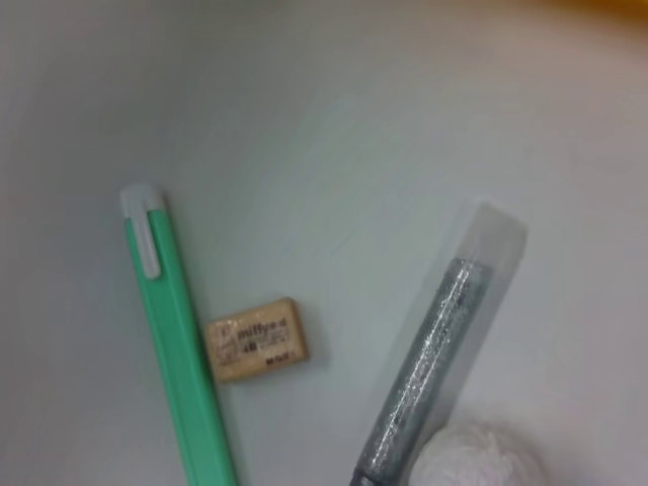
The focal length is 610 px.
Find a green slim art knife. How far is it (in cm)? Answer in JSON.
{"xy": [183, 349], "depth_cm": 21.2}
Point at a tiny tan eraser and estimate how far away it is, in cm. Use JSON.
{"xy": [255, 339], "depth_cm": 20.5}
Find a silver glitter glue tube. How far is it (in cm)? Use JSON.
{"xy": [430, 380], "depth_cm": 20.6}
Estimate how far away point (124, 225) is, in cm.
23.4
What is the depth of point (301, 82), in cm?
23.4
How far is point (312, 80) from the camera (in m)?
0.233
